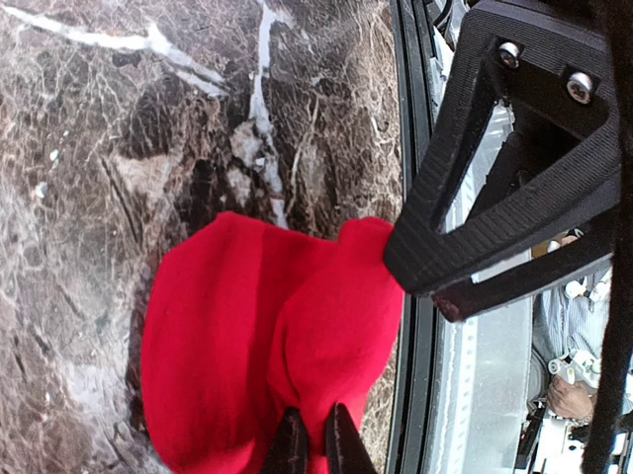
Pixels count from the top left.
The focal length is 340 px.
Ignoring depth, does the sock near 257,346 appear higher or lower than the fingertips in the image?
Higher

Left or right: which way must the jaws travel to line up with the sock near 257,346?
Left

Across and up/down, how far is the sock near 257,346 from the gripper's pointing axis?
Left 1.6 cm, up 2.3 cm

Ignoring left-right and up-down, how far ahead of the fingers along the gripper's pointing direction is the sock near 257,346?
0.6 cm

